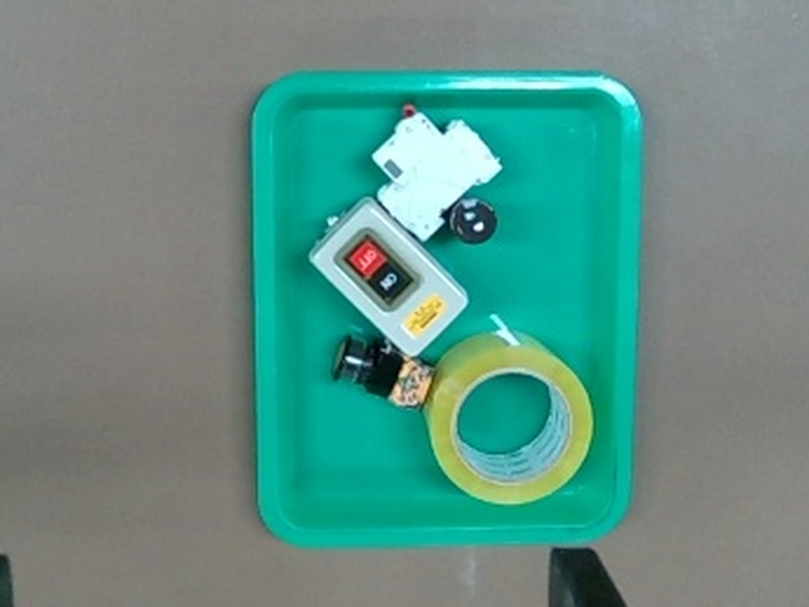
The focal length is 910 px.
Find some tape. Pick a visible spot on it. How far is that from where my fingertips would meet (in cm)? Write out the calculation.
Where the fingertips would meet: pixel (285, 569), depth ≈ 16.4 cm
Tape: pixel (519, 474), depth ≈ 62.5 cm
Ahead = object depth - fingertip depth = 62.5 - 16.4 = 46.1 cm
Right of the fingertips ≈ 13.2 cm
Down from the fingertips ≈ 10.9 cm
Straight-line distance = √(ahead² + right² + down²) = √(46.1² + 13.2² + 10.9²) = 49.2 cm
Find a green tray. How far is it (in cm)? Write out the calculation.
Pixel: (348, 472)
Edge pixels: (445, 73), (445, 542)
Apparent span = 542 - 73 = 469 px
Actual span ≈ 32.7 cm
Distance from the camera = focal length · actual span / apparent span = 910 · 32.7 / 469 = 63.4 cm
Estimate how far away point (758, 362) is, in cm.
66.2
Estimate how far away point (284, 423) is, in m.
0.64
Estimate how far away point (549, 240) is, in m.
0.64
